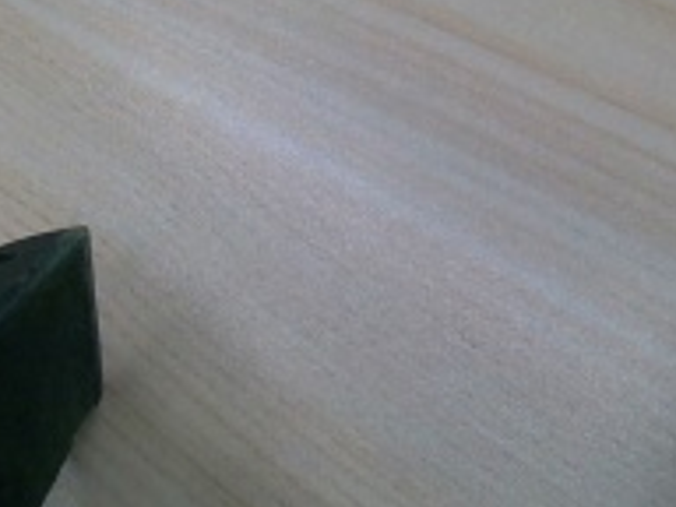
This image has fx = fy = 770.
<question>Which of pixel (170, 79) and pixel (558, 389) is at the front, depth-wise?</question>
<answer>Pixel (558, 389)</answer>
<question>Identify the one closer to the camera: pixel (336, 427) or pixel (441, 19).</question>
<answer>Pixel (336, 427)</answer>
<question>depth from camera for pixel (441, 191)
Use inches.</question>
<answer>~4.4 inches</answer>
<question>Distance, pixel (170, 79) to pixel (441, 191), in inches?</question>
<answer>~1.8 inches</answer>
<question>At what distance from the camera does pixel (667, 279) appear, in inches?</question>
<answer>~4.1 inches</answer>
